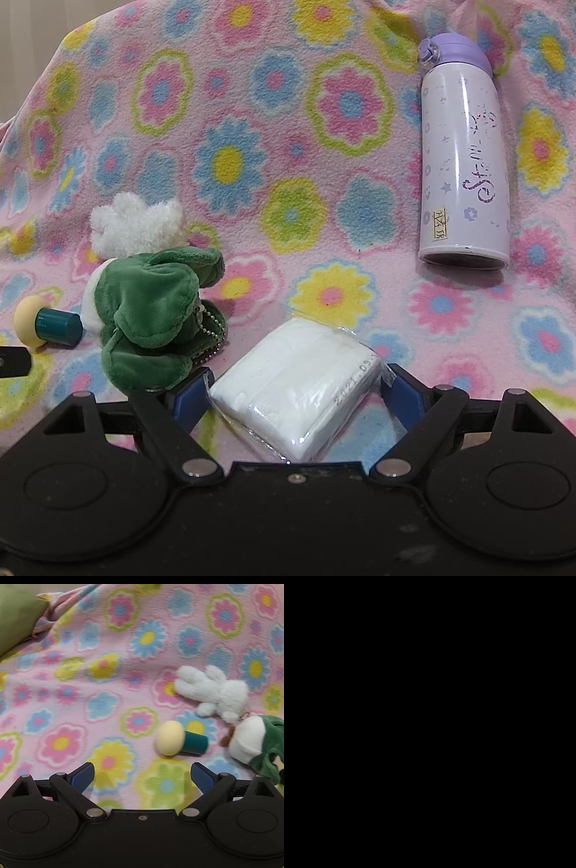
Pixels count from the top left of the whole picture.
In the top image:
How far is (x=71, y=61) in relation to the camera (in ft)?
0.768

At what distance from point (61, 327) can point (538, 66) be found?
0.384 metres

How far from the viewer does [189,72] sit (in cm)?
22.9

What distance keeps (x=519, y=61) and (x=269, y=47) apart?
195 mm

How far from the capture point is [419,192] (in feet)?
0.734

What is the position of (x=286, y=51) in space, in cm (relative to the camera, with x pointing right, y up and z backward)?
(-0.3, 18.6, -21.2)

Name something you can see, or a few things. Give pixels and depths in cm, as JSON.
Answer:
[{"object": "cream-and-teal toy", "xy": [46, 327], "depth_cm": 18.2}, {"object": "white tissue packet", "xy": [300, 394], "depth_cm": 10.5}, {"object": "green plush", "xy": [148, 314], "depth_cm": 13.9}, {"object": "lilac drink bottle", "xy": [462, 155], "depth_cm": 17.5}]

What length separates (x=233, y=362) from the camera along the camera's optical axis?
0.550 feet

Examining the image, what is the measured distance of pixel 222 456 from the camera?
0.375ft

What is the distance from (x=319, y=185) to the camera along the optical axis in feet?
0.771

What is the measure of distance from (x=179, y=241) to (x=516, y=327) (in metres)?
0.221

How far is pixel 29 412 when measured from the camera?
0.474 ft

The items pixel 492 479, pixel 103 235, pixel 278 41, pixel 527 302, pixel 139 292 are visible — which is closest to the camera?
pixel 492 479

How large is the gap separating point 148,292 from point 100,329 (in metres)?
0.039

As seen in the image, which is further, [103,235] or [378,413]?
[103,235]

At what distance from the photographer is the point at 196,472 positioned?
0.053 meters

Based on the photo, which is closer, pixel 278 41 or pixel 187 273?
pixel 187 273

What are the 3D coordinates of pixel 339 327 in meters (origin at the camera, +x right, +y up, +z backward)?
(0.029, -0.022, -0.182)
